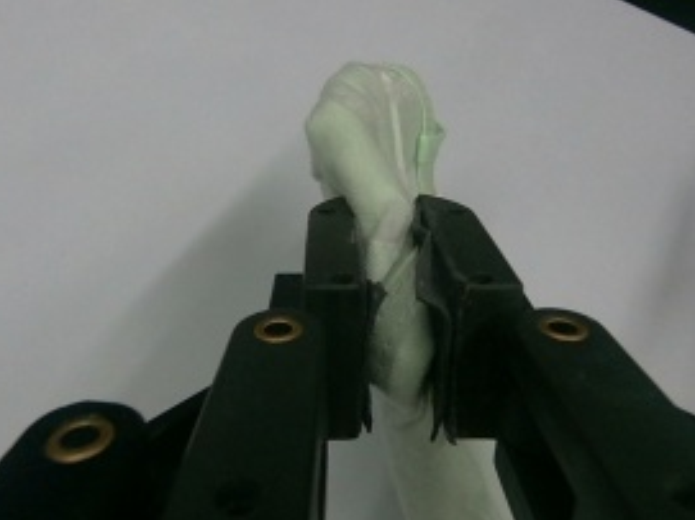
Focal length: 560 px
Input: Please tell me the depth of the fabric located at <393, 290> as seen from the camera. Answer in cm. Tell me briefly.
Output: Around 9.6cm.
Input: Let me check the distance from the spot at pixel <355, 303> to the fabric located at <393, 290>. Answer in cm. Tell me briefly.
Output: ~1.6cm
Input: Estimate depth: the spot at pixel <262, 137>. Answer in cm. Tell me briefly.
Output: I'd say 23.8cm.
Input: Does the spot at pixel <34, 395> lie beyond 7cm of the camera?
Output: Yes
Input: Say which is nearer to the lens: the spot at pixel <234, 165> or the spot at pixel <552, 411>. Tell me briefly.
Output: Should be the spot at pixel <552, 411>.
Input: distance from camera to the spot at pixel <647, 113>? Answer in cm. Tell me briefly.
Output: Estimated at 29.1cm.
